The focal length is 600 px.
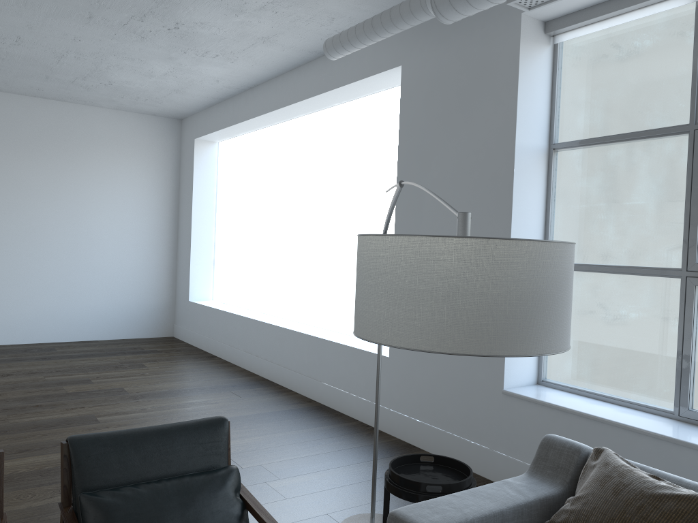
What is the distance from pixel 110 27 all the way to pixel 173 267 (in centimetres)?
441

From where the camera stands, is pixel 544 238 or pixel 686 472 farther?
pixel 544 238

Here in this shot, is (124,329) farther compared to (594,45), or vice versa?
(594,45)

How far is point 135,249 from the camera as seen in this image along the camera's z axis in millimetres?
8664

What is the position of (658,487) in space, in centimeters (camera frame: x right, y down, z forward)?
(102, 75, 199)

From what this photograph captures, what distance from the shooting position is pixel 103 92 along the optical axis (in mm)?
7435

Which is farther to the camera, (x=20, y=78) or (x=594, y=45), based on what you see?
(x=594, y=45)

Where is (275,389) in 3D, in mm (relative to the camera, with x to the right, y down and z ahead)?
(-729, 1272, 6015)

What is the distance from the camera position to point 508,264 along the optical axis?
3.36ft

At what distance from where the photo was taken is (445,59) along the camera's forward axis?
4285 millimetres

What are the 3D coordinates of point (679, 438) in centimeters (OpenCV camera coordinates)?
(158, 85, 289)

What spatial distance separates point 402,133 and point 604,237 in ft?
37.7

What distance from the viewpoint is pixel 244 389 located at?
5.96 metres

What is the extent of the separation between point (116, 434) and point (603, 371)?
13928 mm

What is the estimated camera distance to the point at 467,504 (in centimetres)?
216

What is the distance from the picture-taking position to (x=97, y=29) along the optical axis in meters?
5.20

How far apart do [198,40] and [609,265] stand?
12.9 feet

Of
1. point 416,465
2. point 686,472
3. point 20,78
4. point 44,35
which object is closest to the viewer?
point 416,465

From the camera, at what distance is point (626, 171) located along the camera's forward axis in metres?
14.7

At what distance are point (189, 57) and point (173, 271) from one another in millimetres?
3908

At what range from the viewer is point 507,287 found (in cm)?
102

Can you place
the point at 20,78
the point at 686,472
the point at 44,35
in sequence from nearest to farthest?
1. the point at 686,472
2. the point at 44,35
3. the point at 20,78

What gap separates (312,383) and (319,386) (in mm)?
123
